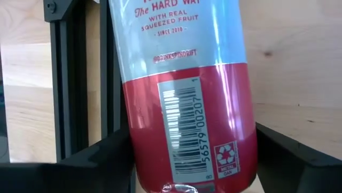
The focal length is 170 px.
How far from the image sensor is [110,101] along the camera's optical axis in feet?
0.461

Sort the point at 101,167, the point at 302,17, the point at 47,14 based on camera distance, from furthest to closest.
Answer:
the point at 47,14
the point at 302,17
the point at 101,167

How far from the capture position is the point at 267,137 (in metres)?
0.080

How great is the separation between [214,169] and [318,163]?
0.115ft

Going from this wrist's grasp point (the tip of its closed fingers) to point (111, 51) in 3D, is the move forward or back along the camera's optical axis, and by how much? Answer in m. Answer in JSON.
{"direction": "forward", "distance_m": 0.026}

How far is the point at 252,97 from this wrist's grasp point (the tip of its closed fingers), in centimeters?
4.8

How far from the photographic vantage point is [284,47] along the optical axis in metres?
0.106

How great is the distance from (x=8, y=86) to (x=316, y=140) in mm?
310

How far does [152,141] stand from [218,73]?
0.038 meters

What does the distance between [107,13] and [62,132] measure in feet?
0.388

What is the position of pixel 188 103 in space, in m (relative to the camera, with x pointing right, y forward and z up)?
(0.006, 0.067, -0.002)

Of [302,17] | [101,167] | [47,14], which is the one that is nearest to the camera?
[101,167]

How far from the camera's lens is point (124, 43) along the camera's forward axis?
0.247 ft

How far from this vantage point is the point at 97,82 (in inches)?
6.33

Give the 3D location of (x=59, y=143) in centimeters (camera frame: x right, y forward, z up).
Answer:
(-10.9, 16.5, -4.4)

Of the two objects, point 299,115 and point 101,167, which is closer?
point 101,167

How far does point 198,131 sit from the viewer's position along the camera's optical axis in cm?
6.7

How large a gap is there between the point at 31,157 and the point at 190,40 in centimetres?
24.3

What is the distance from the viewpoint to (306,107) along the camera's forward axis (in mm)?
105

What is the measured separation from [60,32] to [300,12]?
18.4 centimetres

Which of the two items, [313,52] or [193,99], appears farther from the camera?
[313,52]

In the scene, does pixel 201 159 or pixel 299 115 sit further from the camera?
pixel 299 115

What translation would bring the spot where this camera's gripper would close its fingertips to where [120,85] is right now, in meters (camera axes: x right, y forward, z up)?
(-0.050, 0.023, 0.028)

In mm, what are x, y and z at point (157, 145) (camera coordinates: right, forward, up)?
(-6, 71, -19)

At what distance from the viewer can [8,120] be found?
21.8 cm

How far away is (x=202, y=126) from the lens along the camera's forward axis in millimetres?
67

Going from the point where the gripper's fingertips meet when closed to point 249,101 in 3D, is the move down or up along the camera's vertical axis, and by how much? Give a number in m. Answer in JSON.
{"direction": "up", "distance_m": 0.017}
